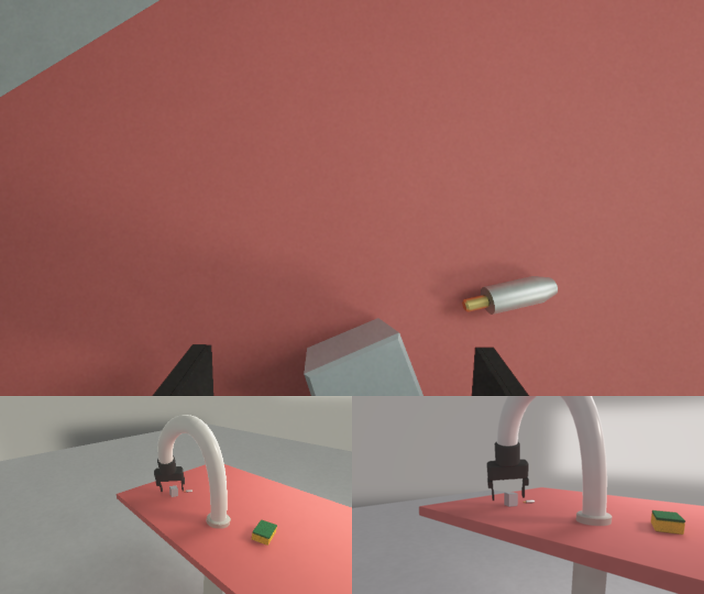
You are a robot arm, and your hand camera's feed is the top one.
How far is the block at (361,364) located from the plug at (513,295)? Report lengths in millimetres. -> 78 millimetres
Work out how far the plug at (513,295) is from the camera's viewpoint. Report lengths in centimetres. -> 15.3 centimetres
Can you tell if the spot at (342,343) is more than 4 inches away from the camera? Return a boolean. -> True
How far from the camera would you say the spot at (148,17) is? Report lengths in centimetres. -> 17.6 centimetres
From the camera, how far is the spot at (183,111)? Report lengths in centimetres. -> 16.7 centimetres
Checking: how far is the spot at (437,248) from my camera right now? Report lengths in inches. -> 6.5 inches
